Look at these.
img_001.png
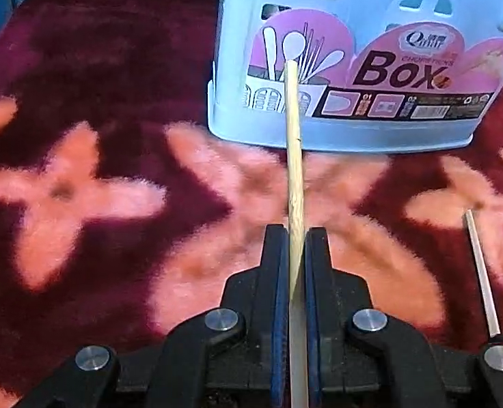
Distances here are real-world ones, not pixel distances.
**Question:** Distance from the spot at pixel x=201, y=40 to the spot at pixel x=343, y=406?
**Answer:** It comes to 28.7 centimetres.

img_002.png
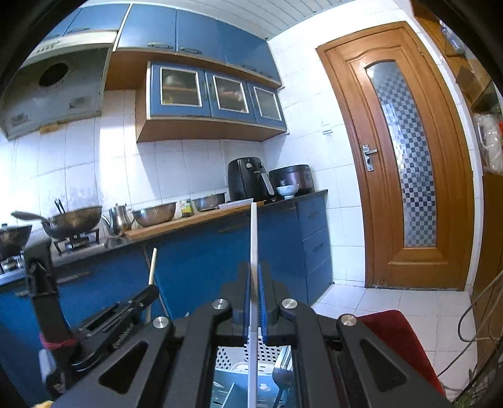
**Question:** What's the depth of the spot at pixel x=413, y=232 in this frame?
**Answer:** I'd say 95.7 centimetres.

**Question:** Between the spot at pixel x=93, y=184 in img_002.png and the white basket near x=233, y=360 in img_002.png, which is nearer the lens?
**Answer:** The closer one is the white basket near x=233, y=360 in img_002.png.

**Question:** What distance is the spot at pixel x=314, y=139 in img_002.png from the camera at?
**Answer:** Roughly 134.9 centimetres.

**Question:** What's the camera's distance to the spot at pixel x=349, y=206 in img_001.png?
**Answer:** Estimated at 22.4 centimetres.

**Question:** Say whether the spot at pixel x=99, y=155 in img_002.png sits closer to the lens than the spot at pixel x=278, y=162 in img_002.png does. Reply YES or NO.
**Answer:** YES.

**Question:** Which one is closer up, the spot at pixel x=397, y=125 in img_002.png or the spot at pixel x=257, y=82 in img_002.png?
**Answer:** The spot at pixel x=397, y=125 in img_002.png.

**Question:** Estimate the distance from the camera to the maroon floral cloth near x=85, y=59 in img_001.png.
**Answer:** Close to 27.1 centimetres.

